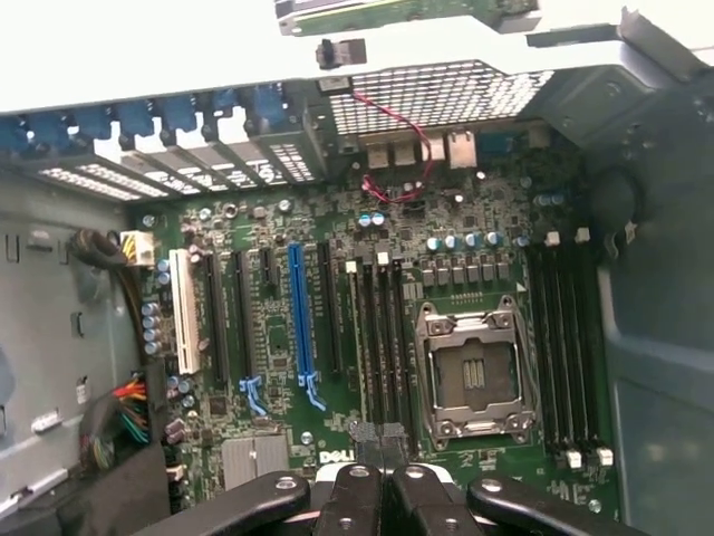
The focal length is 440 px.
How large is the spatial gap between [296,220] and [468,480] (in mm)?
223

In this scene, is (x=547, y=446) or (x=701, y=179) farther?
(x=547, y=446)

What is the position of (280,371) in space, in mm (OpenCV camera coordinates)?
(-55, 71, 318)

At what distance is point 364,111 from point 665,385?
0.759 feet

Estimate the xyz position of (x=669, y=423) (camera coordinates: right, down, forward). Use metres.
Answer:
(0.179, 0.086, 0.247)

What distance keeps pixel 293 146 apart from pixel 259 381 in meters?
0.172

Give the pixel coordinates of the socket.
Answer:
(475,374)

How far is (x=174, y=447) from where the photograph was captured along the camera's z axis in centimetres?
31.8

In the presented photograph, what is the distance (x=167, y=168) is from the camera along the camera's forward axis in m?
0.251

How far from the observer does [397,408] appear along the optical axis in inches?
12.26

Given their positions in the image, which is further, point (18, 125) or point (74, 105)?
point (18, 125)

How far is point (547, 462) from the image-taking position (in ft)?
1.013

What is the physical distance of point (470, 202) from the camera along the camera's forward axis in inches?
12.40

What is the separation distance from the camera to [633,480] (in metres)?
0.290

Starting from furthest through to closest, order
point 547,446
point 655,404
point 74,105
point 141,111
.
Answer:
point 547,446, point 655,404, point 141,111, point 74,105

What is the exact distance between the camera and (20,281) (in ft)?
0.735

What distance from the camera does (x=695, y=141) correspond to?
207 mm

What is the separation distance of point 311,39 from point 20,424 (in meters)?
0.227
